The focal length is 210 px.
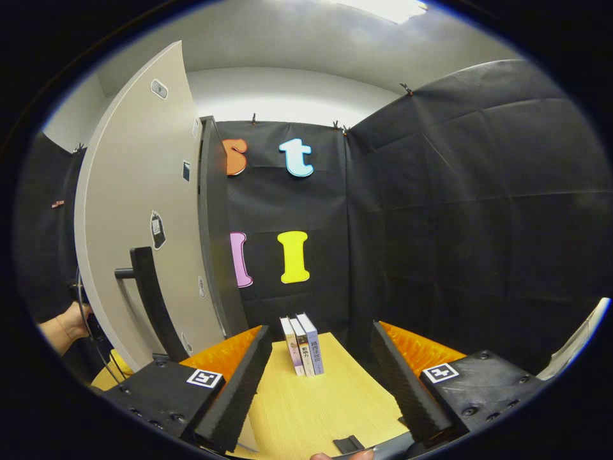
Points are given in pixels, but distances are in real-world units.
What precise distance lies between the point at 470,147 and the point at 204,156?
2.296 feet

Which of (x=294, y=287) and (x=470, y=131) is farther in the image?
(x=294, y=287)

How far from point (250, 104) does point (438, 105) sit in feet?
3.378

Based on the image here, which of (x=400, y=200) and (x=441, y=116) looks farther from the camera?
(x=400, y=200)

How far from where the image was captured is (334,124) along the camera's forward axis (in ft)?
3.641

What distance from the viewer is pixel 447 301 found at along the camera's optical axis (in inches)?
19.46

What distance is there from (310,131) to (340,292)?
1009mm

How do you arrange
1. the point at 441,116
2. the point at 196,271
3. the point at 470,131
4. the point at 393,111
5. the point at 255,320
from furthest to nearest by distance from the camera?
the point at 255,320, the point at 393,111, the point at 441,116, the point at 470,131, the point at 196,271

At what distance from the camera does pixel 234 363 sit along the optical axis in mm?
84

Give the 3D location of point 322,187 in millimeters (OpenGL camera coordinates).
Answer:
(78, 244, -1007)

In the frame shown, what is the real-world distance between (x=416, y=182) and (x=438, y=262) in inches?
12.74

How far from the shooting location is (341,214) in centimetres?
102.3

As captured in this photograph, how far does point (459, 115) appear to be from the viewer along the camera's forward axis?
40.4 centimetres

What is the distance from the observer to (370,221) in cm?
87.0

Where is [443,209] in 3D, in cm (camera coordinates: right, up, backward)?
(42.4, 7.6, -52.8)

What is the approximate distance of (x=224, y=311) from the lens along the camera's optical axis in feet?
1.208

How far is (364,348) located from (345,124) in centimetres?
151.2

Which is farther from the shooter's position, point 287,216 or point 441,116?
point 287,216

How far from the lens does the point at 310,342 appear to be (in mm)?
477

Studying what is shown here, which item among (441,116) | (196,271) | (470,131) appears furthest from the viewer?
(441,116)

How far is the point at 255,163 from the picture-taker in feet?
2.999

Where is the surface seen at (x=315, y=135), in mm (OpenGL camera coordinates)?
(42, 603, -1039)

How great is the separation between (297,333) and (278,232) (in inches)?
21.44
